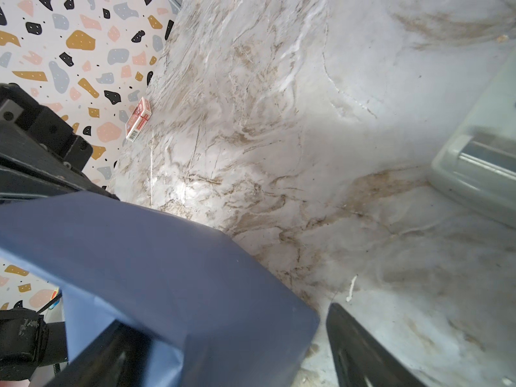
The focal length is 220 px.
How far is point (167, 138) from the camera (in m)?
0.425
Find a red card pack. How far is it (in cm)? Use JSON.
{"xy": [138, 118], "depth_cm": 51.3}
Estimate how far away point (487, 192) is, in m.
0.108
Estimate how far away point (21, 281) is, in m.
0.598
